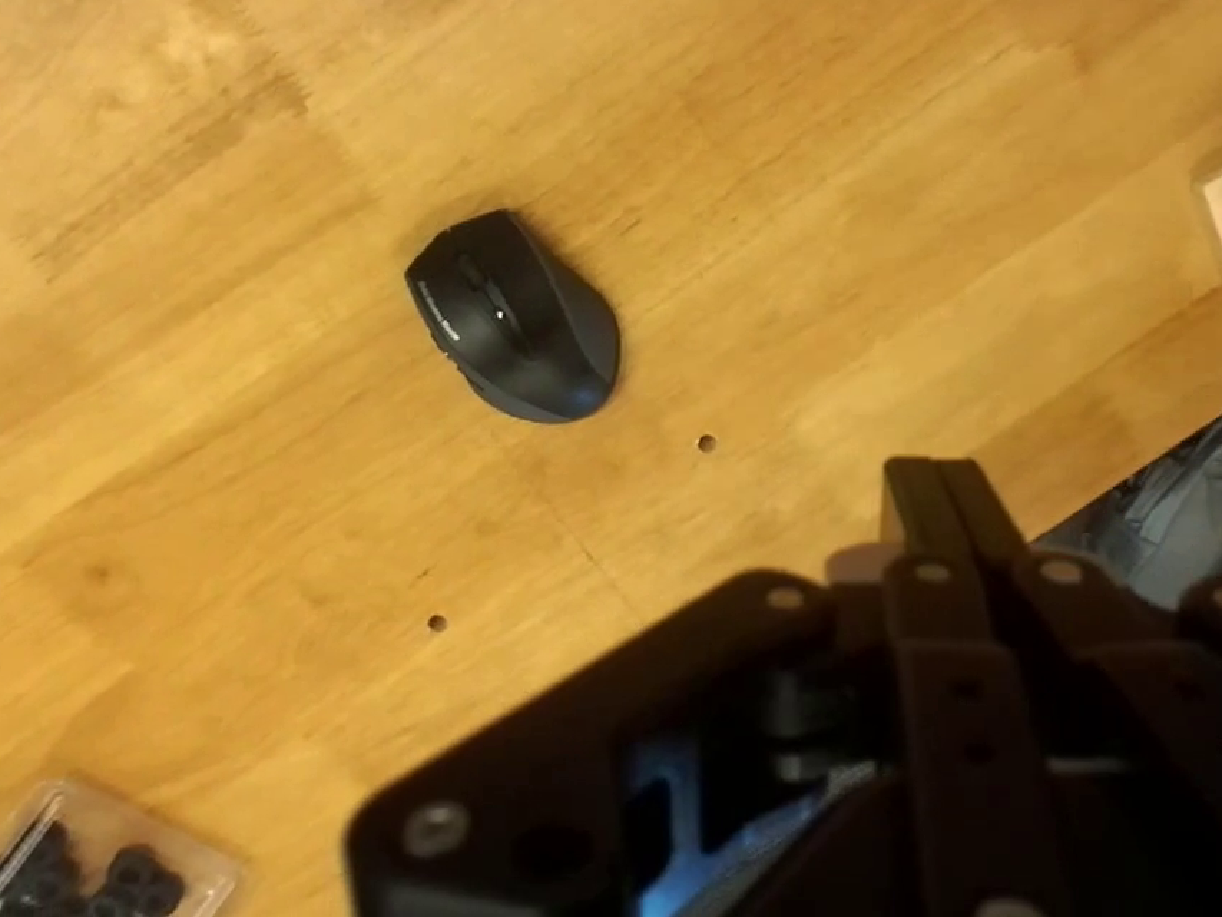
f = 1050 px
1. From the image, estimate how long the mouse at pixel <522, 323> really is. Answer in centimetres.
close to 10.3 cm
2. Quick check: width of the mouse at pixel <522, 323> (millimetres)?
66 mm, roughly.
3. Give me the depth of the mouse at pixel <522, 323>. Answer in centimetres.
Maybe 45.2 cm.
